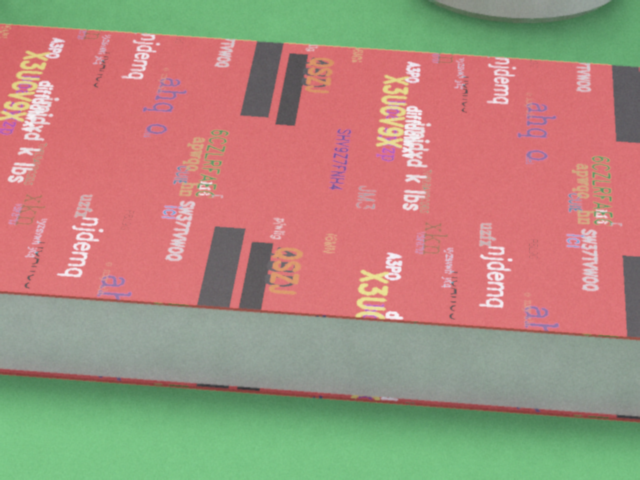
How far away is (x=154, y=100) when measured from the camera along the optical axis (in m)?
0.73

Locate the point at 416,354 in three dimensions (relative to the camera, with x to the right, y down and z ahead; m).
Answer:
(0.026, 0.031, 0.636)

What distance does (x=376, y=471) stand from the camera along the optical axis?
0.62 metres

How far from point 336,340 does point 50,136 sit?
12.7cm

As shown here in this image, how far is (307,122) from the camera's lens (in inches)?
28.33

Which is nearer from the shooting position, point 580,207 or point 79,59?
point 580,207

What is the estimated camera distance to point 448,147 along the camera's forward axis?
27.93 inches

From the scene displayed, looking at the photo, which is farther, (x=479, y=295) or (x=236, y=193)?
(x=236, y=193)

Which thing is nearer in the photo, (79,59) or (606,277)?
(606,277)

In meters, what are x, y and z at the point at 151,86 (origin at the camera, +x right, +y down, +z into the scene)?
(-0.054, -0.049, 0.736)

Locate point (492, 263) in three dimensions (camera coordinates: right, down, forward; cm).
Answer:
(4.9, 0.7, 65.4)

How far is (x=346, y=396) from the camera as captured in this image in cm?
64.4

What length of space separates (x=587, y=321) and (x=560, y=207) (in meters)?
0.06

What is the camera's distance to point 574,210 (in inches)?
26.78

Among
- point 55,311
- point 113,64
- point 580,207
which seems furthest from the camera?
point 113,64

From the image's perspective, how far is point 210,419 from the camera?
2.083ft

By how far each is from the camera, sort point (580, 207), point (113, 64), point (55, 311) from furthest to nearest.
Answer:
point (113, 64)
point (580, 207)
point (55, 311)

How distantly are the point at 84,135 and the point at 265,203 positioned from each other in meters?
0.07

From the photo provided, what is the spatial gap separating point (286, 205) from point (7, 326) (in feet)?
0.30

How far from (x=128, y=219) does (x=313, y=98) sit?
0.09m

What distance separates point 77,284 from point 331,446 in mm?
83

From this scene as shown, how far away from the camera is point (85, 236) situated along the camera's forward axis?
659 millimetres

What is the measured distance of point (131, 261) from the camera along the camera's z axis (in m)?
0.65
